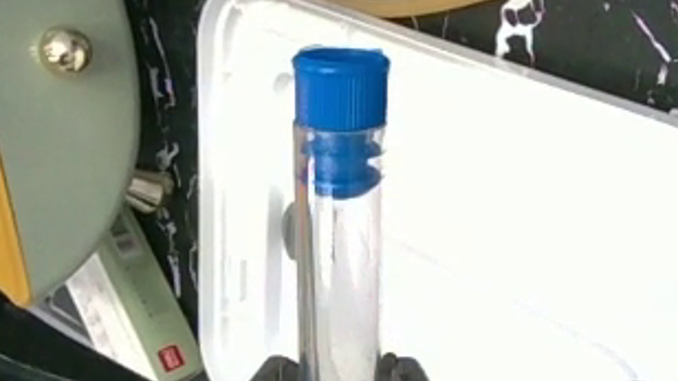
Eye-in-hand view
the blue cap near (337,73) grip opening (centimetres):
1.2
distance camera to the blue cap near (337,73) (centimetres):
12.4
